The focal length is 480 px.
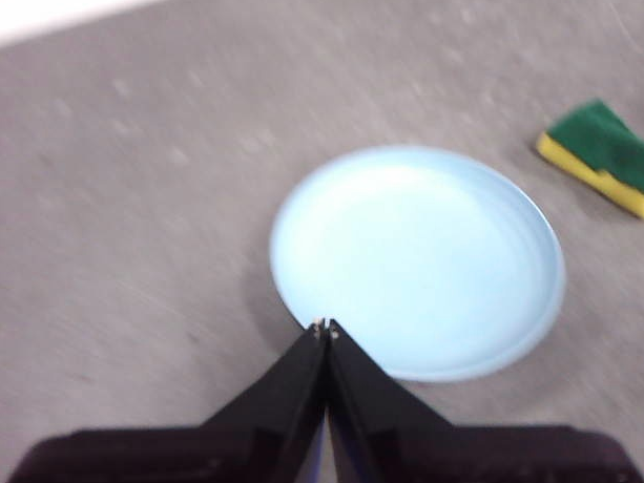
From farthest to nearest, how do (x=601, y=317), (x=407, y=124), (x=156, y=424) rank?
(x=407, y=124), (x=601, y=317), (x=156, y=424)

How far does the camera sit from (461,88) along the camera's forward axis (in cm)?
50.9

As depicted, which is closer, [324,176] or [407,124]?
[324,176]

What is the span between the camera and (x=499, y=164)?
1.416 feet

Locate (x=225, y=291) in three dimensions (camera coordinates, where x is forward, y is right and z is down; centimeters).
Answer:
(36.2, -7.3, 3.8)

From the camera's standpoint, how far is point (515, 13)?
60.0cm

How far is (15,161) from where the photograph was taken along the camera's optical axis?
0.476 meters

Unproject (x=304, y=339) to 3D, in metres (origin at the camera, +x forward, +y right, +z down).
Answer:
(0.116, -0.004, 0.024)

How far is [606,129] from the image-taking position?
1.304ft

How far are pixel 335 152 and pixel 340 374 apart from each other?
377 millimetres

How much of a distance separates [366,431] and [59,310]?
349 millimetres

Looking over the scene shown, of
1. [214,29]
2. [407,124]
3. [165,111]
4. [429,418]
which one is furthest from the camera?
[214,29]

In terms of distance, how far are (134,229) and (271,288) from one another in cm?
13.7

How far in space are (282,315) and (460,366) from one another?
0.127 metres

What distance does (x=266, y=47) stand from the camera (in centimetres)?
58.7

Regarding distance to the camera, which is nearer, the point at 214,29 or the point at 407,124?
the point at 407,124

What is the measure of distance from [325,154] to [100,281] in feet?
0.738

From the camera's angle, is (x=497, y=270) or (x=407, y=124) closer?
(x=497, y=270)

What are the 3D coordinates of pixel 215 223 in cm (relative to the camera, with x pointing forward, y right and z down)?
(40.8, -9.1, -1.6)

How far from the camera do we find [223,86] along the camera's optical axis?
1.767 feet

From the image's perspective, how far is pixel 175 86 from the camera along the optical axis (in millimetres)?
544

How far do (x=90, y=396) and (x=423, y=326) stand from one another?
0.743 ft

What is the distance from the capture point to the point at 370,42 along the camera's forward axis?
1.900ft
